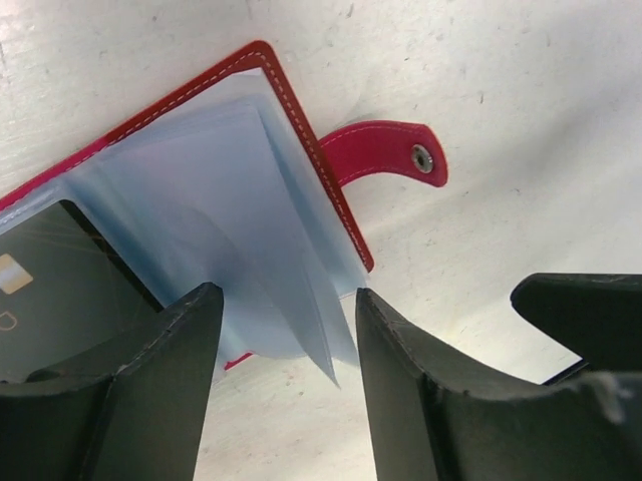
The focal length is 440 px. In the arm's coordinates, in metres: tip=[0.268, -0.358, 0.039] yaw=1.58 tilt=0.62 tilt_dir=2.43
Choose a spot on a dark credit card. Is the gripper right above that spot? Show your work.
Dark credit card: at (42, 295)
Going straight down, the gripper lands at: (280, 288)
Error right in the image ≈ -0.073 m
Error up in the image ≈ 0.009 m
Image right, in the arm's axes = (cos(yaw), sin(yaw)) = (cos(1.58), sin(1.58)) = (-0.009, 1.000)
Image up, in the arm's axes = (-sin(yaw), cos(yaw)) = (-1.000, -0.009)
Move = error right × image right + error up × image up = -0.073 × (-0.009, 1.000) + 0.009 × (-1.000, -0.009) = (-0.008, -0.073) m
Goal = tip + move = (0.268, -0.358) + (-0.008, -0.073) = (0.260, -0.431) m
Distance to move = √((-0.008)² + (-0.073)²) = 0.073 m
Lined up (within 0.02 m)? 0.073 ≥ 0.02, so no
